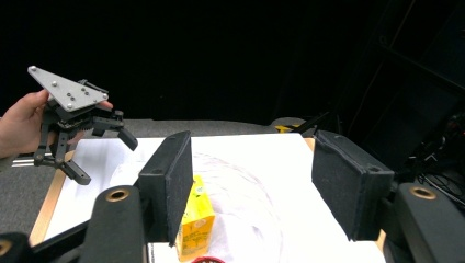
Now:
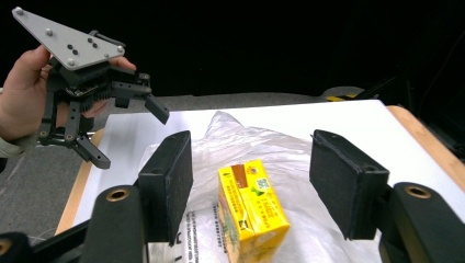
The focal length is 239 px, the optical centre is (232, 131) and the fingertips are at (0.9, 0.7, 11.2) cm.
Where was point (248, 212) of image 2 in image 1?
[189, 207]
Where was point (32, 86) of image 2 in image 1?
[28, 118]
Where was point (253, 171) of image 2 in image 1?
[194, 182]
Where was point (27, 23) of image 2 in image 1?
[39, 77]
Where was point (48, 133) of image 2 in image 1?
[43, 156]
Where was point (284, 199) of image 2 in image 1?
[219, 205]
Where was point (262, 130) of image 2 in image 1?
[203, 155]
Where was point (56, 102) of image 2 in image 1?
[48, 132]
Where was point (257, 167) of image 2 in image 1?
[197, 179]
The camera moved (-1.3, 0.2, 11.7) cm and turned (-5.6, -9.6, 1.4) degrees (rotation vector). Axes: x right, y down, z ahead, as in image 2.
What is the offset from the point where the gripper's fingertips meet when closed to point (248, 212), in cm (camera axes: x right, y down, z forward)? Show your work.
Same point in image 1: (189, 207)
Lens distortion: small
Without the rotation = (189, 207) rotated by (5.6, 9.6, -1.4) degrees = (232, 182)
Disparity in y = 182 − 212 = -30 px
Pixels from centre = 182 − 131 = 51 px
Depth = (focal length × move down − pixels from centre × move ahead) / disparity = (239 × 0.2 − 51 × 11.7) / (-30) = (47.8 − 596.7) / (-30) = -548.9 / (-30) = 18.3 cm
Right of the camera = (x − centre x) × depth / focal length = (248 − 232) × 18.3 / 239 = 1.2 cm
Down from the camera = (y − centre y) × depth / focal length = (212 − 131) × 18.3 / 239 = 6.2 cm
From the fingertips = (right, down, depth) − fingertips = (1.2, 6.2, 18.3) − (0.9, 0.7, 11.2) = (0.3, 5.5, 7.1) cm
Between the fingers? no
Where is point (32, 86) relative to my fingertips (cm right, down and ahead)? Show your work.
Same point in image 1: (28, 118)
Lens distortion: small
Without the rotation = (28, 118) rotated by (5.6, 9.6, -1.4) degrees = (87, 101)
Disparity in x = 87 − 32 = 55 px
Pixels from centre = 87 − 232 = -145 px
Depth = (focal length × move right − pixels from centre × move ahead) / disparity = (239 × (-1.3) − (-145) × 11.7) / 55 = (-310.7 − (-1696.5)) / 55 = 1385.8 / 55 = 25.2 cm
Right of the camera ≈ -21.3 cm
Down from the camera ≈ -4.9 cm
From the fingertips = (right, down, depth) − fingertips = (-21.3, -4.9, 25.2) − (0.9, 0.7, 11.2) = (-22.2, -5.6, 14.0) cm
Between the fingers? no
